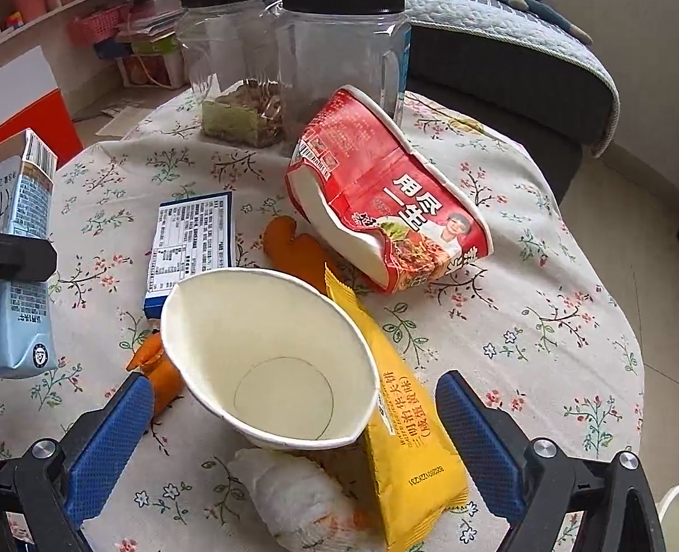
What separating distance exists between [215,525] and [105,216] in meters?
0.26

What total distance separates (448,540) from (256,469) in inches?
4.16

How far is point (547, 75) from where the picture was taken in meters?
0.36

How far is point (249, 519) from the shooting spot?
0.14 meters

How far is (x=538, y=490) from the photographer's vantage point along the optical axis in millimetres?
54

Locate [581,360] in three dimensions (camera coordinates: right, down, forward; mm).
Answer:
(169, 56, 194)

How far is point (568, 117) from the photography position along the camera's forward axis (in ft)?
1.28

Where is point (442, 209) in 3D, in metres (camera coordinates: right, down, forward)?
(0.065, -0.041, 0.211)

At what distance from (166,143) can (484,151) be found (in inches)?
11.94

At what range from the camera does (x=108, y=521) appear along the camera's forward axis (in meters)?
0.12

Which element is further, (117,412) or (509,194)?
(509,194)

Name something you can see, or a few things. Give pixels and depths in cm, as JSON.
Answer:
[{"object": "yellow snack wrapper", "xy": [403, 419], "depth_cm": 15.4}, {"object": "crumpled tissue", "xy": [302, 498], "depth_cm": 12.1}, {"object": "orange wrapper", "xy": [296, 244], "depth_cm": 21.7}, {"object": "dented white paper cup", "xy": [268, 357], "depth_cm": 12.5}, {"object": "crushed red noodle cup", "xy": [381, 193], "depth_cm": 21.0}, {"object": "flat blue carton", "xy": [189, 250], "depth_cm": 20.7}]

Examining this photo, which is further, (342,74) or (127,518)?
(342,74)

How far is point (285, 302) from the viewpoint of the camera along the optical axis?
0.403 feet

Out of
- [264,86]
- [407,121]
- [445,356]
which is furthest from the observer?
[407,121]

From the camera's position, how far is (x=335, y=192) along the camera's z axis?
0.19 metres

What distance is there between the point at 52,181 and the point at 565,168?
62.1 cm

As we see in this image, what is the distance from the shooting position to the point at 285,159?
0.27 m
